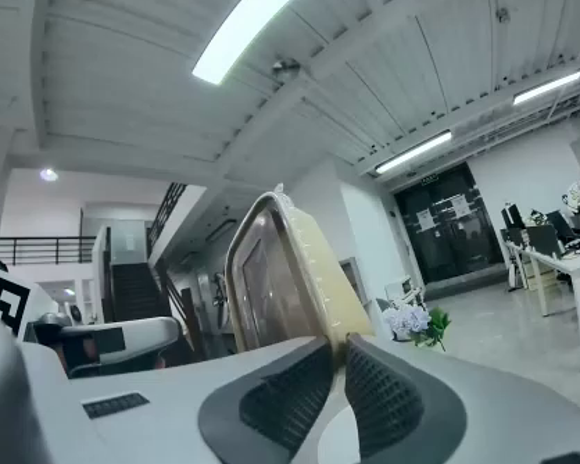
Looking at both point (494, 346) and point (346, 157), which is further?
point (346, 157)

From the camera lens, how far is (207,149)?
277.1 centimetres

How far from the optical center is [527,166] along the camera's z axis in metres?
2.721

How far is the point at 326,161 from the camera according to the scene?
336.3 centimetres

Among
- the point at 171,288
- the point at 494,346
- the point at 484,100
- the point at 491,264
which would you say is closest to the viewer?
the point at 494,346

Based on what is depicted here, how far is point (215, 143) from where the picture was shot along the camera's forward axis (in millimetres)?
2709

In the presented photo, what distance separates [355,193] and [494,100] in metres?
2.878

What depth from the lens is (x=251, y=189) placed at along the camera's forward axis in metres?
4.091

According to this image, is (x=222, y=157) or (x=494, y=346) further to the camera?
(x=222, y=157)

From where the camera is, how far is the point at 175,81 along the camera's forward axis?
171.0cm

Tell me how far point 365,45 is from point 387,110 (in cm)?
134.6

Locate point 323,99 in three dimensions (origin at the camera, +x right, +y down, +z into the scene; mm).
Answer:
(346, -1574, 2226)

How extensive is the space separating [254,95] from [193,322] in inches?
164.16

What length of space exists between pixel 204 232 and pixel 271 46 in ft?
16.148

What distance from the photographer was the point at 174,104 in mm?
1968

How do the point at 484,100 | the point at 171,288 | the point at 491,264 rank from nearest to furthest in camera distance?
the point at 484,100, the point at 491,264, the point at 171,288

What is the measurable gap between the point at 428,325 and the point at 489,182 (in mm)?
5341

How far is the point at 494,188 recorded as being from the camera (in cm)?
338.7

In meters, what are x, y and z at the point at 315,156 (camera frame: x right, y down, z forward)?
(0.398, -1.263, 3.372)

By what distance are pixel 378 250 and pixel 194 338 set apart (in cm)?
397.6

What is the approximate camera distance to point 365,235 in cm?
319.0

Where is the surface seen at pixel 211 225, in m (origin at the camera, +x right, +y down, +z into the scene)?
(-1.993, -0.155, 5.354)

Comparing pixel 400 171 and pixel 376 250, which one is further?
pixel 400 171
